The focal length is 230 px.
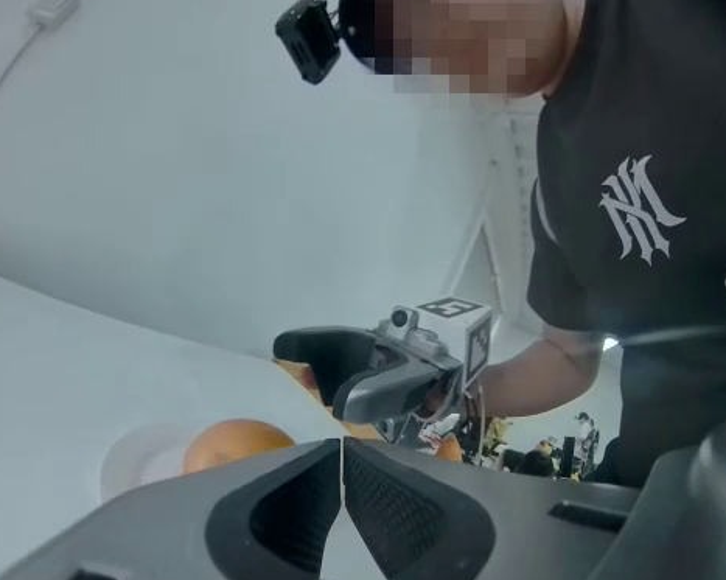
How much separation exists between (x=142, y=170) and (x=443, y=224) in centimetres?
134.2

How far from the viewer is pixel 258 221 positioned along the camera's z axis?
1.869ft

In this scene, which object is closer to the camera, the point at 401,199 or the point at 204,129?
the point at 204,129

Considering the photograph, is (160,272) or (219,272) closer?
(160,272)

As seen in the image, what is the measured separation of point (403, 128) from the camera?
92.8 centimetres

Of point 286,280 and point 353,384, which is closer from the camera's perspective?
point 353,384

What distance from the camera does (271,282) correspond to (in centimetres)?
63.0

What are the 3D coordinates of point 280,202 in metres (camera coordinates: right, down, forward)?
(-0.218, -0.243, 0.607)

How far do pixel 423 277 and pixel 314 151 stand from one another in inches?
33.57

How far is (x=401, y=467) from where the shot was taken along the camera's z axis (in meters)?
0.069

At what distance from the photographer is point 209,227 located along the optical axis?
47.7cm

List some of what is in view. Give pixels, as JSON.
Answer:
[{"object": "dark short-sleeved shirt", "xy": [653, 159]}]

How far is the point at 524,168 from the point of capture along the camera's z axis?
1825 mm

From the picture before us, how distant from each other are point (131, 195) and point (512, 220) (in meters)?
2.931

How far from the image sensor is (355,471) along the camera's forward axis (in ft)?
0.270

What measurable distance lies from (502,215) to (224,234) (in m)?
2.463

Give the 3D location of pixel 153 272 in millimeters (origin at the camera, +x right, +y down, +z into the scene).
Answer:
(-451, -53, 395)

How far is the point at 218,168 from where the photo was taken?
18.36 inches
